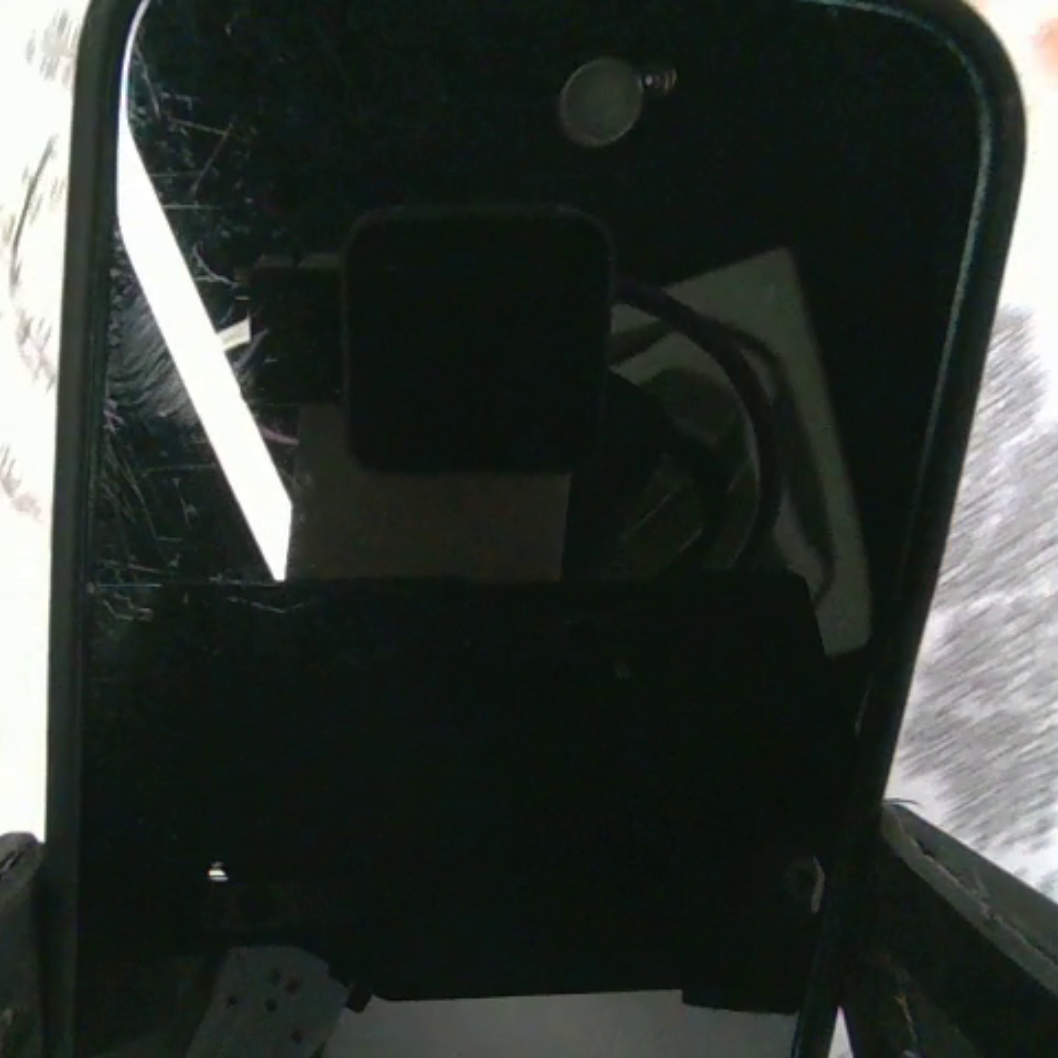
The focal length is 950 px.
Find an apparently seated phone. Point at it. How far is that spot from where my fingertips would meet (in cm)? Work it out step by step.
Where the fingertips would meet: at (446, 874), depth: about 9.5 cm
Apparently seated phone: at (536, 265), depth: about 7.6 cm
Ahead = object depth - fingertip depth = 7.6 - 9.5 = -1.9 cm
Right of the fingertips: about 0.7 cm
Down from the fingertips: about -5.6 cm
Straight-line distance = sqrt(ahead^2 + right^2 + down^2) = sqrt((-1.9)^2 + 0.7^2 + (-5.6)^2) = 6.0 cm
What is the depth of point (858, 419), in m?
0.079
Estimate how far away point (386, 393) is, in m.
0.077
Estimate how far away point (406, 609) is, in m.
0.081
